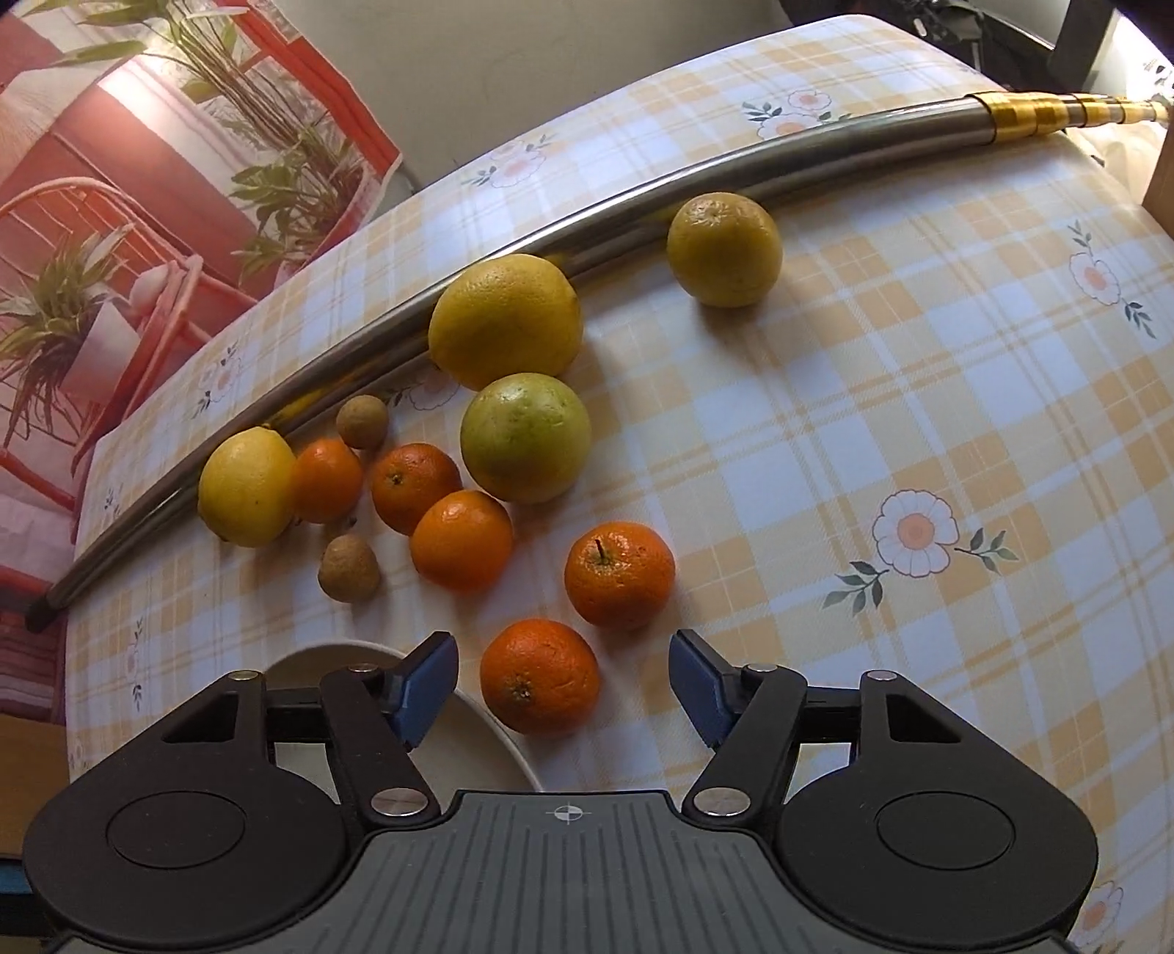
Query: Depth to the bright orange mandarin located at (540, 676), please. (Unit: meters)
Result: 0.160 meters.
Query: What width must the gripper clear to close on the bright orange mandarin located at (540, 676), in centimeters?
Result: 3.8 centimeters.
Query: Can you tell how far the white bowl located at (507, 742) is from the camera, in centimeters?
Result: 16.1 centimeters.
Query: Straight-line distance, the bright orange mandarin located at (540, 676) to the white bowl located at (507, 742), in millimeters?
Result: 25 millimeters.
